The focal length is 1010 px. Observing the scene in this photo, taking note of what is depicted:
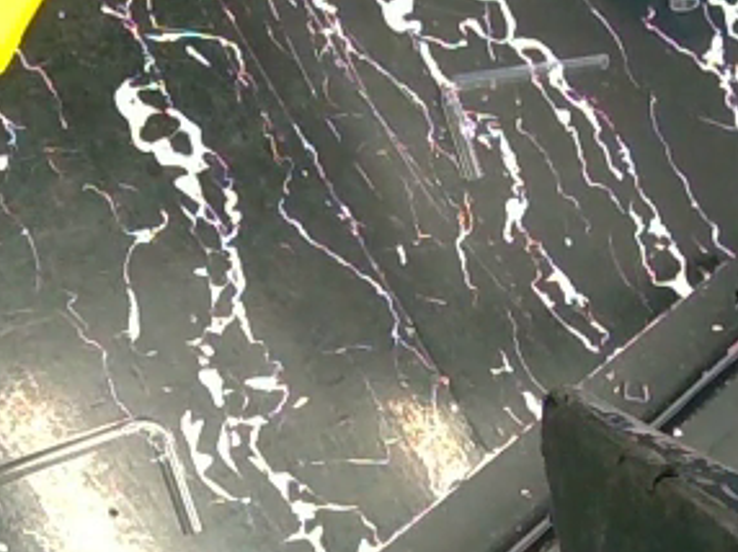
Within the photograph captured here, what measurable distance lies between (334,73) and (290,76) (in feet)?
0.067

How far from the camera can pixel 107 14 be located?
37.7 centimetres

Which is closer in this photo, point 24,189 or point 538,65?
point 24,189

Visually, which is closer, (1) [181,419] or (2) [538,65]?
(1) [181,419]

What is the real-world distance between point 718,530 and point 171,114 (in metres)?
0.317

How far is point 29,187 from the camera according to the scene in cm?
34.9

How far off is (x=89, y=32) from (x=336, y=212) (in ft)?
0.392

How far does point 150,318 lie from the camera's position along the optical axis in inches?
14.20

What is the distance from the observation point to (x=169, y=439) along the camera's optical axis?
354 millimetres

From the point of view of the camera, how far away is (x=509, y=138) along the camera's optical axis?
0.457 meters

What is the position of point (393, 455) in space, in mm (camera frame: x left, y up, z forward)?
(-9, -70, 397)

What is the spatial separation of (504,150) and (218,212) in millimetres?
141

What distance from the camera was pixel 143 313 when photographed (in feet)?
1.181

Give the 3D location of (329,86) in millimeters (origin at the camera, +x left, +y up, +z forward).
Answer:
(17, 79, 418)

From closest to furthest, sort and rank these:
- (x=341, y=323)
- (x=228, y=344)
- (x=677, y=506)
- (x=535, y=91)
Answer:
(x=677, y=506), (x=228, y=344), (x=341, y=323), (x=535, y=91)

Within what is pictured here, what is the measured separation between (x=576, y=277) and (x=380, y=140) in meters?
0.110

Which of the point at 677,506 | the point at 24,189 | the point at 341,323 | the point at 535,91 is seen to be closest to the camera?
the point at 677,506

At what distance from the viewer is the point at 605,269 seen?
468 millimetres

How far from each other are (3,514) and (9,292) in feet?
0.247

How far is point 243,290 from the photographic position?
381 millimetres

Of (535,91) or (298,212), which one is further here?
(535,91)

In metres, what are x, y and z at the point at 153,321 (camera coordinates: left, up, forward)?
(0.079, -0.016, 0.361)

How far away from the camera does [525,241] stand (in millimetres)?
450
